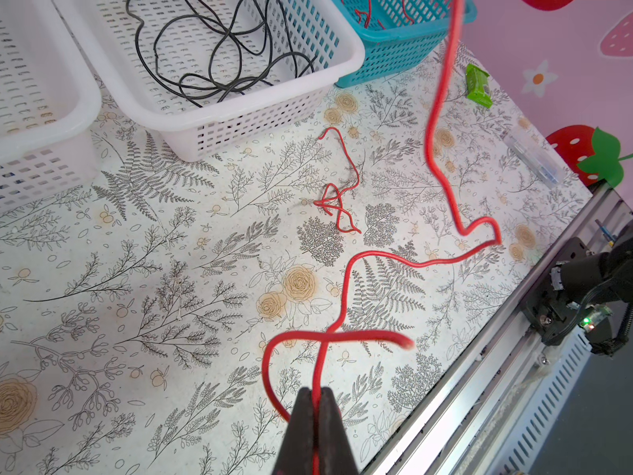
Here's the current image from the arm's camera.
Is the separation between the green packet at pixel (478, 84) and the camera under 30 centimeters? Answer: no
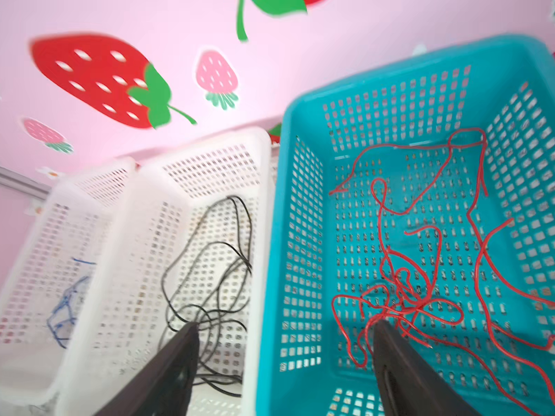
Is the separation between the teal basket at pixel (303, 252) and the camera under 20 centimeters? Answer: no
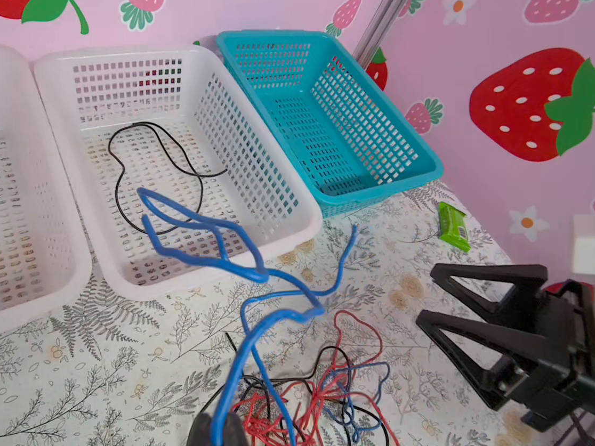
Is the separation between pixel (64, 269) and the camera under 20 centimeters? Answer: no
